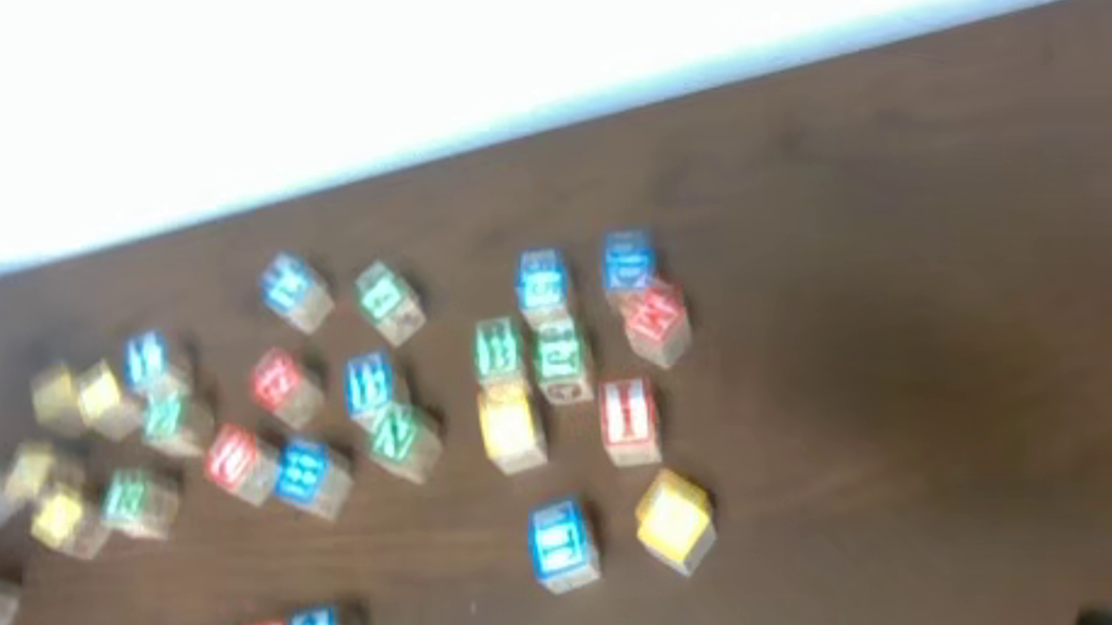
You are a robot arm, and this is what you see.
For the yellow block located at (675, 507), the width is 39 millimetres.
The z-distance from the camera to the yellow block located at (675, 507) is 433 millimetres.
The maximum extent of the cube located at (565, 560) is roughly 47 millimetres.
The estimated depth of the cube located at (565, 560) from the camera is 433 millimetres.
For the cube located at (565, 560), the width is 33 millimetres.
